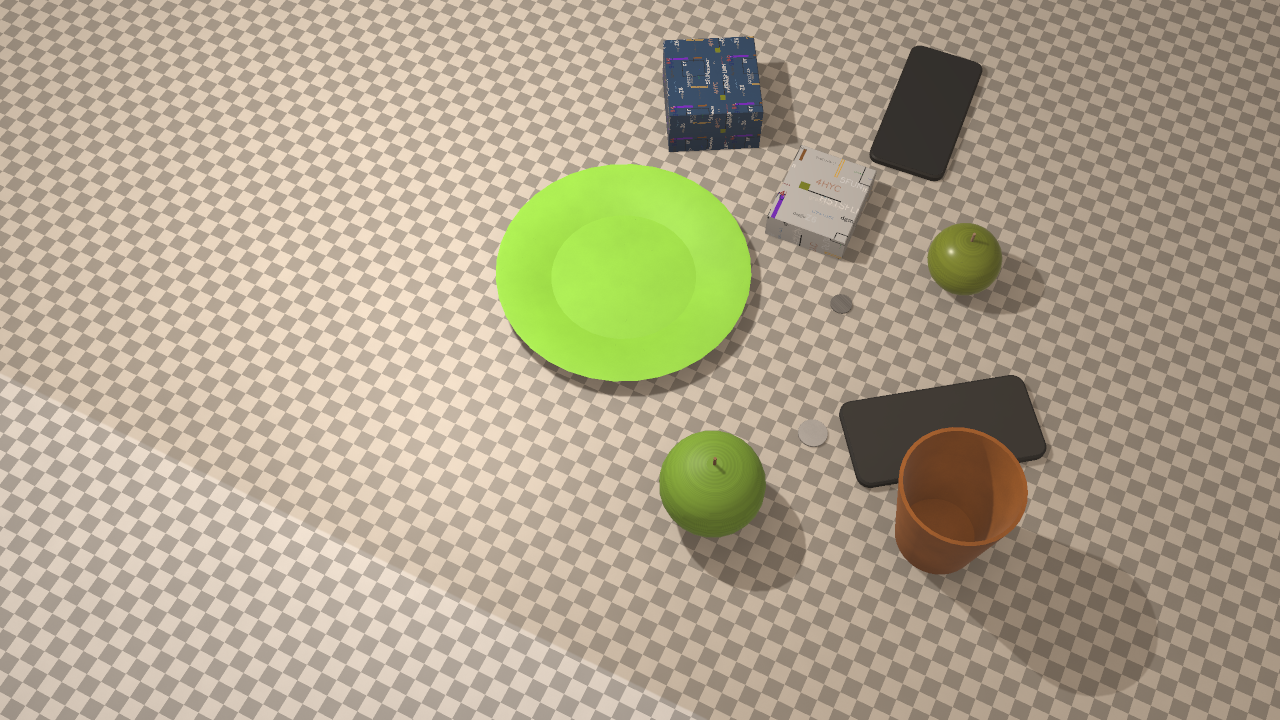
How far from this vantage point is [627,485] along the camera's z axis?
1.067m

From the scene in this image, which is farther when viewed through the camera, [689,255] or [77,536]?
[689,255]

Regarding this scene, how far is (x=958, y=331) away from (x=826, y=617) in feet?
0.918

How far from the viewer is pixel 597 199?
1.185 meters

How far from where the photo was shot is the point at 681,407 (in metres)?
1.099

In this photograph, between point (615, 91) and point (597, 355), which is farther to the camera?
point (615, 91)

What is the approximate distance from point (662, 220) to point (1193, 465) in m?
0.485

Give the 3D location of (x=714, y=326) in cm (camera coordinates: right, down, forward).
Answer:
(6.2, -2.8, 111.9)

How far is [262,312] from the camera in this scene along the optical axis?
114.3cm

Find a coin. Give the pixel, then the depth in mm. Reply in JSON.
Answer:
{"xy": [812, 433], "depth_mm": 1085}

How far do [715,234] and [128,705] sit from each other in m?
0.600

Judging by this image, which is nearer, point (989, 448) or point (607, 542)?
point (989, 448)

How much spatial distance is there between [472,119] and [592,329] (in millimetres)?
254

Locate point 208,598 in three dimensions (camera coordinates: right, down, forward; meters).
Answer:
(-0.330, 0.183, 1.024)

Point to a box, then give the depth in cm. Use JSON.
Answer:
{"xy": [712, 94], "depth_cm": 118.5}

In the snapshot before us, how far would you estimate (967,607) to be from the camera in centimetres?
101.9

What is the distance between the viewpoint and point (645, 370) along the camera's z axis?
109.8 cm

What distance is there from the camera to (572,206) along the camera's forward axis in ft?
3.873

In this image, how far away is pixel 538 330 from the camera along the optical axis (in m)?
1.118
